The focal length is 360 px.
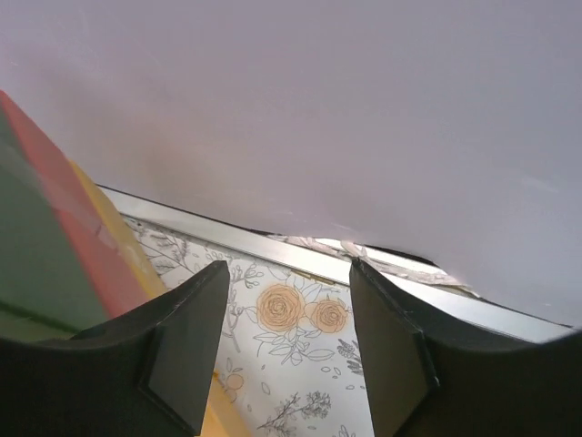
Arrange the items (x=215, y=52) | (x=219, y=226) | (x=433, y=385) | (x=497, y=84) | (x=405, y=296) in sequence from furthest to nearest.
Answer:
1. (x=219, y=226)
2. (x=215, y=52)
3. (x=497, y=84)
4. (x=405, y=296)
5. (x=433, y=385)

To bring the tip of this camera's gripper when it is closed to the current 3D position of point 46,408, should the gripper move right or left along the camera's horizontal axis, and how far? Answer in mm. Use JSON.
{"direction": "left", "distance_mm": 30}

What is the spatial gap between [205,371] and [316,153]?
0.169 m

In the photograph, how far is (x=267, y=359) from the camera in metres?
0.275

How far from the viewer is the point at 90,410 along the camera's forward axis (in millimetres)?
55

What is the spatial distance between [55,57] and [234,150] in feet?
0.440

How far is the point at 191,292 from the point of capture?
0.104 m

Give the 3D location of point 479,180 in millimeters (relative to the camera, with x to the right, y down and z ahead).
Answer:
(113, -25, 213)

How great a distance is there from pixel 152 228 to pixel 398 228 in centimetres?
22.7

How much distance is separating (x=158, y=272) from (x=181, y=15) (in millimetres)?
209

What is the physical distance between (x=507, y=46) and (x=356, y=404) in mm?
236

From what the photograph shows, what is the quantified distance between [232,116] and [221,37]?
0.180 feet

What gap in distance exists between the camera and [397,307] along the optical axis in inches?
3.66

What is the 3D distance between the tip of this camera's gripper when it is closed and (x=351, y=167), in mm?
120

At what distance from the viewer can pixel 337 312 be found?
288mm

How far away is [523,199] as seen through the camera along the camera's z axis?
0.211 meters

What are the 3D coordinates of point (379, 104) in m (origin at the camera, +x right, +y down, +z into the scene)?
(0.049, -0.065, 0.197)

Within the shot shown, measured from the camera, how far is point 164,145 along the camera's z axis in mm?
286

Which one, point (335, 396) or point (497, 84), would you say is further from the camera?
point (335, 396)

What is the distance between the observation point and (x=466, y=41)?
157 millimetres

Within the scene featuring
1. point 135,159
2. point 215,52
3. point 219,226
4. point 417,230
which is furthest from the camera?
point 219,226

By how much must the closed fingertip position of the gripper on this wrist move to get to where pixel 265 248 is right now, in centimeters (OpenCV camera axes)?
(-2.2, 0.4, 18.1)

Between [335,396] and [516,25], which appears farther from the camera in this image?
[335,396]

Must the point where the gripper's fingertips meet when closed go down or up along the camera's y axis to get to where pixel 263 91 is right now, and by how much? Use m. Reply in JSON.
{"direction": "up", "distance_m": 0.097}

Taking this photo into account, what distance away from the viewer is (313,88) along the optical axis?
0.201 meters

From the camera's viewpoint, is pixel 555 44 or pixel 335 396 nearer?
pixel 555 44

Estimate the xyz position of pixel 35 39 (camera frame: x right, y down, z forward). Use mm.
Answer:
(-168, -120, 231)
